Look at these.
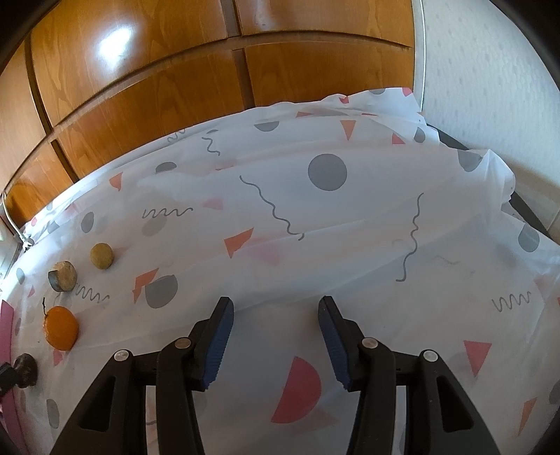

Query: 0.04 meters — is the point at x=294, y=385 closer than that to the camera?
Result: nope
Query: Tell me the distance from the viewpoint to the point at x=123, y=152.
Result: 0.291 meters or so.
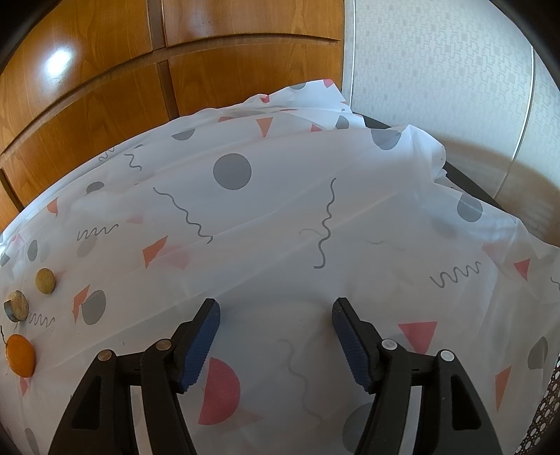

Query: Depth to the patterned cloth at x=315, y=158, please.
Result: Close to 0.159 meters.
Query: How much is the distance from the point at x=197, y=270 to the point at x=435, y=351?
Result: Approximately 0.161 meters.
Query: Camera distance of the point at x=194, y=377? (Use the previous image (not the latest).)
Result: Its depth is about 0.062 meters.
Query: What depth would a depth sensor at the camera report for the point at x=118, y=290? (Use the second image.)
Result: I'd say 0.125 meters.
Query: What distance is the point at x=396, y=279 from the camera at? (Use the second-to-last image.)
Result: Approximately 0.123 meters.
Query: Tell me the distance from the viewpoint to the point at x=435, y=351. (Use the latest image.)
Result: Estimated at 0.090 meters.
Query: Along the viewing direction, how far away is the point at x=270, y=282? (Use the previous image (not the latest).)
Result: About 0.135 meters from the camera.
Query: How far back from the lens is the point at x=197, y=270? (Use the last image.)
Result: The depth is 0.136 meters.
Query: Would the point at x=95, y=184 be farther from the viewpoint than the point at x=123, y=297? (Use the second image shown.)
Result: yep
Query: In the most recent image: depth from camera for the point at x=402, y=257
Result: It's roughly 0.135 meters from the lens.
